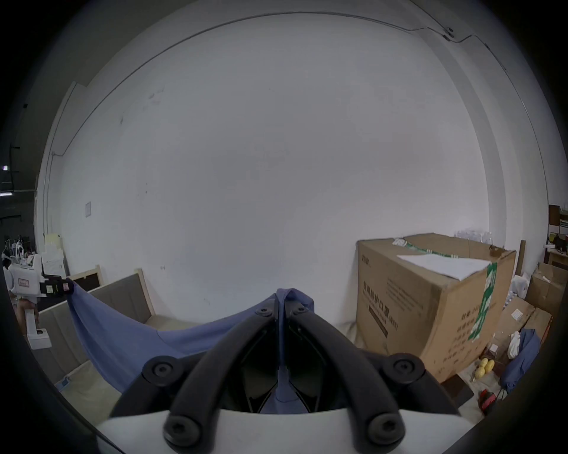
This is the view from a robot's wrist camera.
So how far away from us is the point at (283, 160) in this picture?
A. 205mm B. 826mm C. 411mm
B.
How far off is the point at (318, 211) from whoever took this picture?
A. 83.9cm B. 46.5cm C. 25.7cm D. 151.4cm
A.
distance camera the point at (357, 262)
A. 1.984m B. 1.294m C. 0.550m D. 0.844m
D.
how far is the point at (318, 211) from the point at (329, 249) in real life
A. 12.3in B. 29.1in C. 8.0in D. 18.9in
C.
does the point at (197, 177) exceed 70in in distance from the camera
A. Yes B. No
B.
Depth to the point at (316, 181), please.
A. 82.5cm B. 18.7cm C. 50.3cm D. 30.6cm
A.
